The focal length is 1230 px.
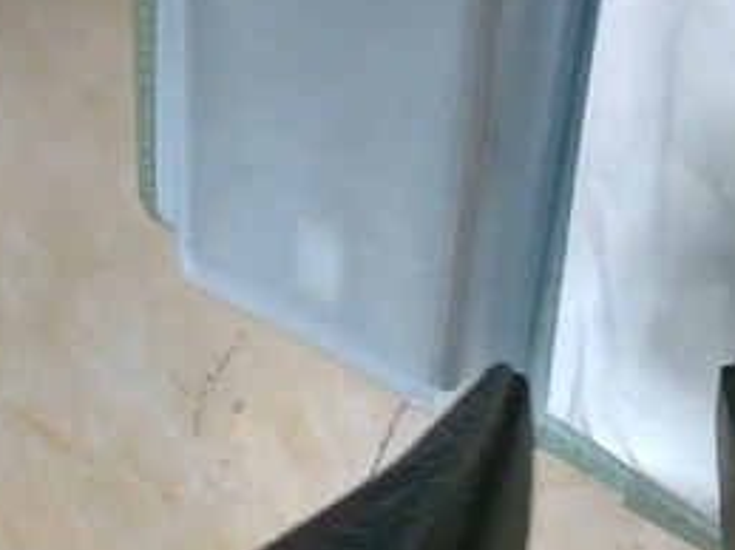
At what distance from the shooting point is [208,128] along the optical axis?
0.19 metres

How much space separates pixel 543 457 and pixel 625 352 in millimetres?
30

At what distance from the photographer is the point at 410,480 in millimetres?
108

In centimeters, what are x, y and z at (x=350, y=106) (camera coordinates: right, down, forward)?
(-0.2, -2.3, 16.8)

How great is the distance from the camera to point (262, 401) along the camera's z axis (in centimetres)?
23.0

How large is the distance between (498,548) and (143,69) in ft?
0.42

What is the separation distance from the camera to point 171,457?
0.850 feet

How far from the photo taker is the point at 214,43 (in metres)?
0.18

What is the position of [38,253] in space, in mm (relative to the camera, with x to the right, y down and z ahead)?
(-63, -5, 268)

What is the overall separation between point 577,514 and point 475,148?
2.35 inches

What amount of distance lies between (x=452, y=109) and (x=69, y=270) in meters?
0.13

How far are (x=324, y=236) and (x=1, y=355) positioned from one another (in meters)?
0.14

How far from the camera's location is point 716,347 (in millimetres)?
149

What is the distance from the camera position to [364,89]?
6.51 inches

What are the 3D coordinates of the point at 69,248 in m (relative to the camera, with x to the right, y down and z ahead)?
(-0.055, -0.006, 0.257)

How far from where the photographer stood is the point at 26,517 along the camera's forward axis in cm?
31.7

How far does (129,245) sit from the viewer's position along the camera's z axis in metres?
0.24

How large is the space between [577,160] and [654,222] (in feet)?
0.04
